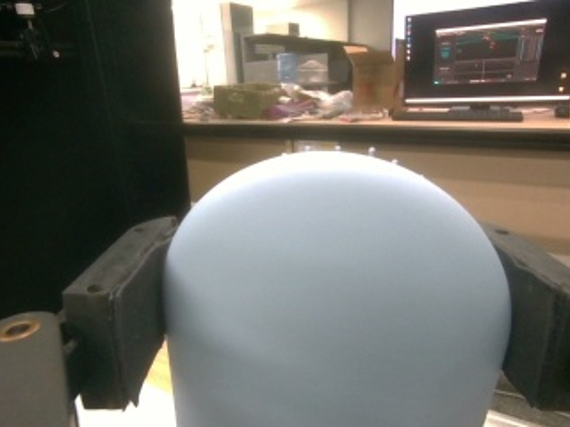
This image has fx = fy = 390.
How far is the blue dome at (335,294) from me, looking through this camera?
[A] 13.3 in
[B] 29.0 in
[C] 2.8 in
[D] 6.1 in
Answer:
[C] 2.8 in
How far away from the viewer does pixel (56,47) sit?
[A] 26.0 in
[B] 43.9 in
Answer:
[B] 43.9 in
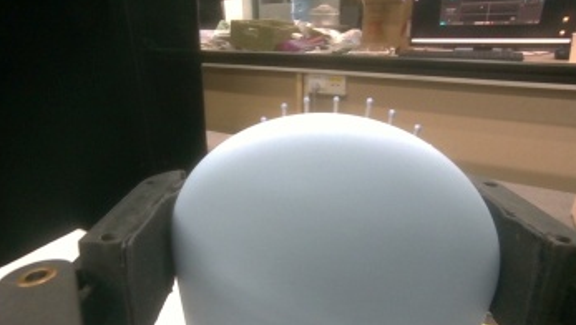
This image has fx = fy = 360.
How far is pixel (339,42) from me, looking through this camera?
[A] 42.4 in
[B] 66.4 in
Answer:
[B] 66.4 in
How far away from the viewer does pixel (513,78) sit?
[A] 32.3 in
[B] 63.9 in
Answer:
[A] 32.3 in
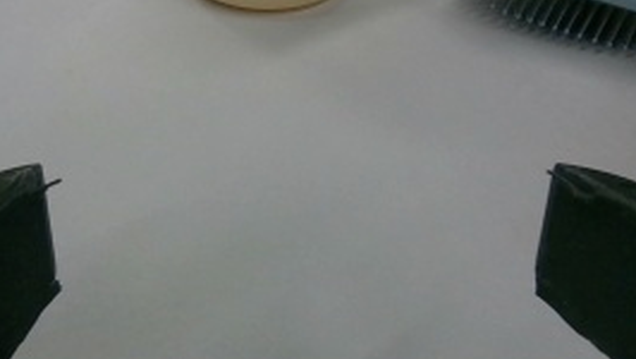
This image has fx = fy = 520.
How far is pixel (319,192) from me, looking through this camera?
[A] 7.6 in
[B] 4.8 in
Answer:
[A] 7.6 in
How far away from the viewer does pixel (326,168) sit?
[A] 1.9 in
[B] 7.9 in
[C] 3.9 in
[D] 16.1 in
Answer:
[B] 7.9 in
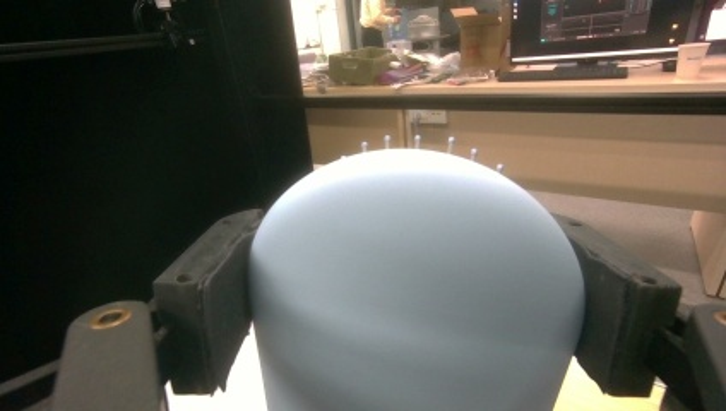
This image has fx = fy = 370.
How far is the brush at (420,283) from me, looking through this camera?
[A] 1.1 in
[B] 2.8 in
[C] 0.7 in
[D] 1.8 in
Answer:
[B] 2.8 in
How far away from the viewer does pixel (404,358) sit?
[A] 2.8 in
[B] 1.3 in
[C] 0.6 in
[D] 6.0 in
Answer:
[A] 2.8 in
